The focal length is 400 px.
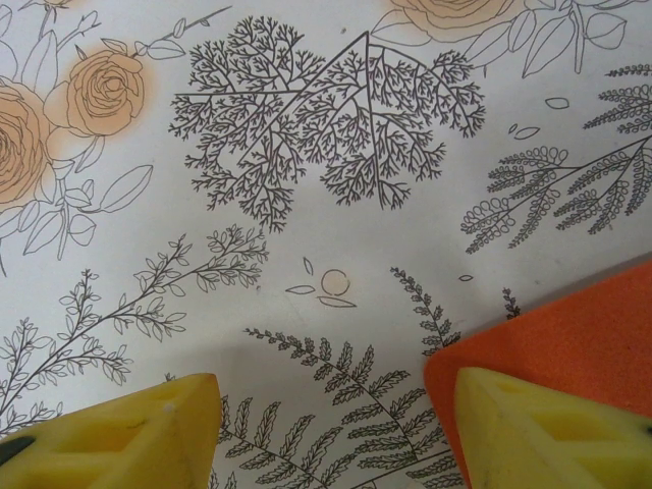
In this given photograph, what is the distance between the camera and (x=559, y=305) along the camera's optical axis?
9.3 centimetres

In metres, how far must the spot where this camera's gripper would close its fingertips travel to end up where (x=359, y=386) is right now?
0.013

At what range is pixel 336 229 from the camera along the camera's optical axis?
10.7cm

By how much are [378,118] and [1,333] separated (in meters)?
0.132

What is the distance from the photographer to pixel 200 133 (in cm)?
11.4

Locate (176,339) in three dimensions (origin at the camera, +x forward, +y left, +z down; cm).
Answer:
(11.3, 4.4, 2.7)

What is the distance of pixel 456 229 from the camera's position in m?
0.102

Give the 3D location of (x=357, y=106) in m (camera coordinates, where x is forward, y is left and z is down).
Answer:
(0.107, -0.007, -0.037)

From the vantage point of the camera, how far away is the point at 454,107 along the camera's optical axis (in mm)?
102

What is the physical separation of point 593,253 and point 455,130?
0.148ft

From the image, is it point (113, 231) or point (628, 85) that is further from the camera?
point (113, 231)

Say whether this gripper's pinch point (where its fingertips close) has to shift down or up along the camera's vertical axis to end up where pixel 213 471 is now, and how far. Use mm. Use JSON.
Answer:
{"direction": "down", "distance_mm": 29}

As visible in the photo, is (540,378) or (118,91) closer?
(540,378)

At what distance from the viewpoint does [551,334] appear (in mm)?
93

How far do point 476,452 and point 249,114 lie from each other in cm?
10.1

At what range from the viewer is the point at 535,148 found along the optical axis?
99 mm

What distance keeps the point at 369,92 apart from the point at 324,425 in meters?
0.090

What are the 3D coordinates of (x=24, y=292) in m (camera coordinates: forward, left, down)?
(0.122, 0.095, 0.015)

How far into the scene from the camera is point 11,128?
12.4cm

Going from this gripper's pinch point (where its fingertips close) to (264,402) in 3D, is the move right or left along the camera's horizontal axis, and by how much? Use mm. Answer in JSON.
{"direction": "left", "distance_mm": 20}

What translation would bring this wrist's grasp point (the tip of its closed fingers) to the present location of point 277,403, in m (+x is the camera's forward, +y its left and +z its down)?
(0.014, 0.016, 0.009)

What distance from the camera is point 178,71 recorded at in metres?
0.115

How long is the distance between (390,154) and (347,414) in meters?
0.070

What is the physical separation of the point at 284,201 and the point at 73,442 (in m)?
0.070
